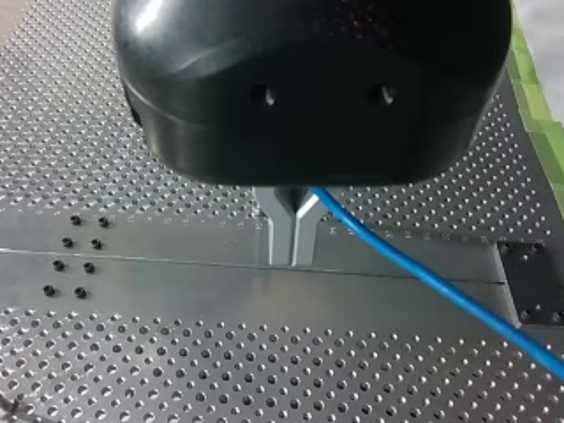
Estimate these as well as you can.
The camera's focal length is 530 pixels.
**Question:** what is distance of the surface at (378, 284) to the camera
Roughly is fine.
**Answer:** 54 centimetres

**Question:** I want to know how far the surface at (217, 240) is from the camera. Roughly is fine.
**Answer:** 56 centimetres

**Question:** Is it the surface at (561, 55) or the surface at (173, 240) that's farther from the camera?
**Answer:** the surface at (561, 55)

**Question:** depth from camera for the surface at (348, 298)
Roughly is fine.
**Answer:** 52 centimetres

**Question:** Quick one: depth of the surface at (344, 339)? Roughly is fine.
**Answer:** 49 centimetres

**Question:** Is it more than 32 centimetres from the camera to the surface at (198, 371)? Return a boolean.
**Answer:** true

